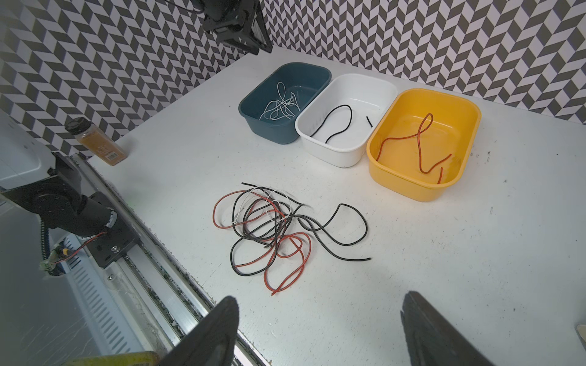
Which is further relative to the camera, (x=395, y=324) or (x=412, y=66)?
(x=412, y=66)

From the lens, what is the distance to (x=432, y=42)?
51.9 cm

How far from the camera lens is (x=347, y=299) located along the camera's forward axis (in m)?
0.312

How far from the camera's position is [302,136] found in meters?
0.441

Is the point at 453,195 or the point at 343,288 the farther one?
the point at 453,195

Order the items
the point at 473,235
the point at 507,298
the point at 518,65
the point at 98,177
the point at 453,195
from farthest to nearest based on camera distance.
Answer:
1. the point at 98,177
2. the point at 518,65
3. the point at 453,195
4. the point at 473,235
5. the point at 507,298

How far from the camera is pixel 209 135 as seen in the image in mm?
594

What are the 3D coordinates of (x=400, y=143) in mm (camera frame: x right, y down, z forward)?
(212, -104, 485)

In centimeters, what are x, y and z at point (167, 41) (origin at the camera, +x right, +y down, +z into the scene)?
(-45.3, -43.8, 64.3)

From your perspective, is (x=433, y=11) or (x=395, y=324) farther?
(x=433, y=11)

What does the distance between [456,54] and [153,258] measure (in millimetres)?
809

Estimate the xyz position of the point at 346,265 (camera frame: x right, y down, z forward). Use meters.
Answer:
(0.060, 0.119, 0.344)

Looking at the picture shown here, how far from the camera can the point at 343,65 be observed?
703mm

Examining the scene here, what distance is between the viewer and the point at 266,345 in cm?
29.4

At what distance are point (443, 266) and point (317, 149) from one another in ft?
0.983

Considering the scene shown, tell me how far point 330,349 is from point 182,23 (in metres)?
0.912

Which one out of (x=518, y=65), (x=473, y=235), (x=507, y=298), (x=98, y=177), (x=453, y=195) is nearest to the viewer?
(x=507, y=298)

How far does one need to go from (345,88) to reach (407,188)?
34.3 centimetres

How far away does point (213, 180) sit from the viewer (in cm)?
49.9

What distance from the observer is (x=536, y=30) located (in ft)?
1.325

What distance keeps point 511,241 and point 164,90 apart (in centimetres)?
96.9

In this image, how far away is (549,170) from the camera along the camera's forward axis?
1.285 ft

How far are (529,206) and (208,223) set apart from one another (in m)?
0.608
